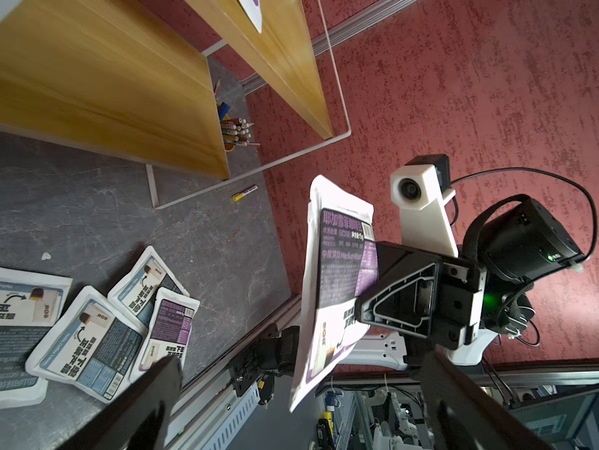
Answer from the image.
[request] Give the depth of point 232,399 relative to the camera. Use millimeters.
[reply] It's 509 millimeters away.
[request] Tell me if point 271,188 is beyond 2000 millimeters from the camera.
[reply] No.
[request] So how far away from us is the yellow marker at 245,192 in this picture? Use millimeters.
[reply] About 711 millimeters.
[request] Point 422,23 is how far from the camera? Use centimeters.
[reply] Approximately 71 centimeters.
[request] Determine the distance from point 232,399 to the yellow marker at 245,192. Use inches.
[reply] ~18 inches
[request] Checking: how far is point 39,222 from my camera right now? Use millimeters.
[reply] I'd say 307 millimeters.
